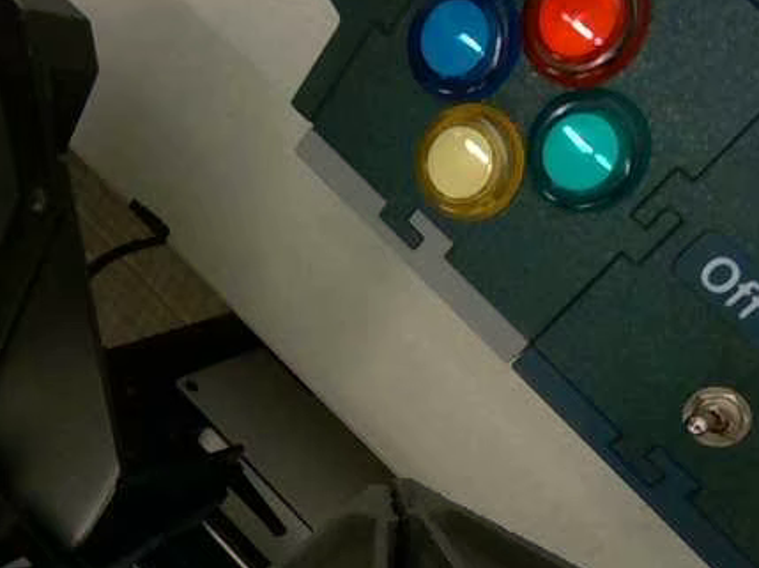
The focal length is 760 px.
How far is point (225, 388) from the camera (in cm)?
55.3
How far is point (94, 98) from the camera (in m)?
0.408
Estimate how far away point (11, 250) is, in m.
0.293
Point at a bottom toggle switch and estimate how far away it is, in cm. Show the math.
Pixel: (717, 416)
Edge pixels: (717, 386), (717, 446)
Apparent size = 446 - 386 = 60 px
True size ≈ 1.7 cm
Distance from the camera = focal length × true size / apparent size = 760 × 1.7 / 60 = 21.5 cm
